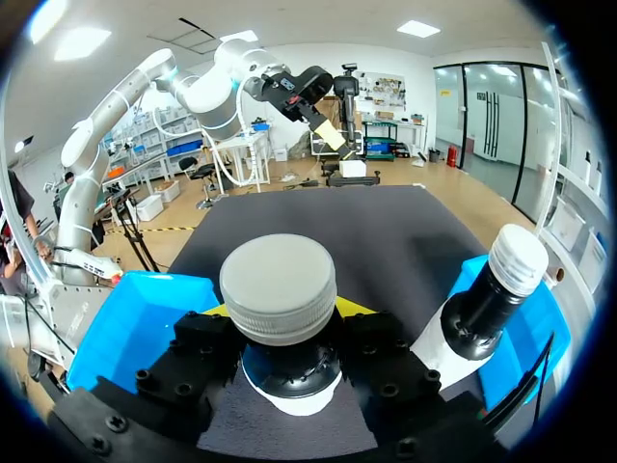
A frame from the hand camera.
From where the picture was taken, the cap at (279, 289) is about 70 mm away.
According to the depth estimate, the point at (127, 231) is 1053 mm from the camera.
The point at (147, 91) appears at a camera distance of 427 mm.
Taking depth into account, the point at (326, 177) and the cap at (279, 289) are 2865 mm apart.
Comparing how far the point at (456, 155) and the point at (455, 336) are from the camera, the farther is the point at (456, 155).
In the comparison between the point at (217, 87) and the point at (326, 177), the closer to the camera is the point at (217, 87).
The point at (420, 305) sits 244 mm from the camera.
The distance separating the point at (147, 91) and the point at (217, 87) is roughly 394 mm.
